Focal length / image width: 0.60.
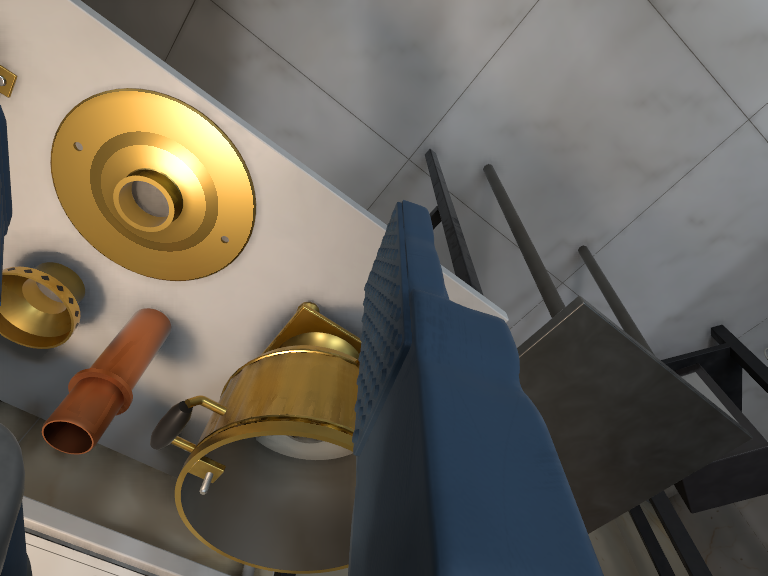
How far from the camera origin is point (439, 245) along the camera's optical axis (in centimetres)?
135.4

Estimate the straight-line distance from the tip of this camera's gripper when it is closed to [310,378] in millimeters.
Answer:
303

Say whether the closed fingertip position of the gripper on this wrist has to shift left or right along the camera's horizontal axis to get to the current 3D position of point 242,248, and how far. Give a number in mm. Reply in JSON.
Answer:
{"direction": "left", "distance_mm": 152}

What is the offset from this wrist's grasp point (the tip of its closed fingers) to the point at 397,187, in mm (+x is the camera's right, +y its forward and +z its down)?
(38, 1123, -257)

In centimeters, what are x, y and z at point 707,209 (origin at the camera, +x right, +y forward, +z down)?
(88.8, 129.4, -21.5)

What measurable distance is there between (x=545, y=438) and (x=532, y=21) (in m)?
1.22

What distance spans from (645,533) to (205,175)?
1615 mm

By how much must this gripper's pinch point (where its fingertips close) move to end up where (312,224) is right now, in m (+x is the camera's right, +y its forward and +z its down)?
(-0.075, 0.359, -0.054)

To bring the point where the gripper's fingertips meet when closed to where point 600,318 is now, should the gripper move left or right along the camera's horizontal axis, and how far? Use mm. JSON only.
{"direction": "right", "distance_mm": 296}

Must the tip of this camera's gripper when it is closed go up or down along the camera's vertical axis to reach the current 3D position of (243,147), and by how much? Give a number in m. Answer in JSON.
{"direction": "up", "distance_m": 0.124}

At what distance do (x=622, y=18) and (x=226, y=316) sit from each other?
42.88 inches

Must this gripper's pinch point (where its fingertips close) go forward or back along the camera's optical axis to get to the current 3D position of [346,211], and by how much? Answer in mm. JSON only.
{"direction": "forward", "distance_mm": 351}

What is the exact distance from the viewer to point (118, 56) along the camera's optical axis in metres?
0.42

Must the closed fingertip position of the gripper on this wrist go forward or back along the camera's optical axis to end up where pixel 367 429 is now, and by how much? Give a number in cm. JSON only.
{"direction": "back", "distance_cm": 5.4}

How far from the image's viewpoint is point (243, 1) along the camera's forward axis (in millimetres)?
1050

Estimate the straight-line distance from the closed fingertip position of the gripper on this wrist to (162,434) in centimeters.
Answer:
33.6

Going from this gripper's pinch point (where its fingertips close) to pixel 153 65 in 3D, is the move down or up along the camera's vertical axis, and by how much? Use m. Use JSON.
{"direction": "up", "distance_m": 0.187}

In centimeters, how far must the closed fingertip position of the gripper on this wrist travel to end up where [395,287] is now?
4.9

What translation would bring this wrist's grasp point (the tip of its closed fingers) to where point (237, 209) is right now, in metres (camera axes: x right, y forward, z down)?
(-0.151, 0.347, -0.068)

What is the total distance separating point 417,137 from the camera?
1.20 m
